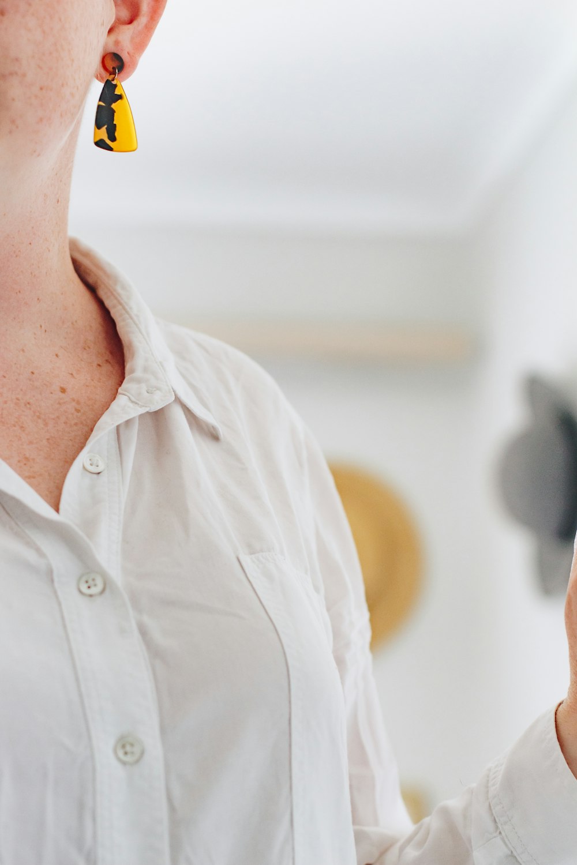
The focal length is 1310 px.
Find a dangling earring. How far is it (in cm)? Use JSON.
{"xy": [114, 112], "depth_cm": 58.7}
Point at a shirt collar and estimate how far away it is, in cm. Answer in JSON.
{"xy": [138, 337], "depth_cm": 59.1}
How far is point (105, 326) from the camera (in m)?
0.609
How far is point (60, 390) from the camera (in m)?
0.561
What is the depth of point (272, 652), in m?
0.509
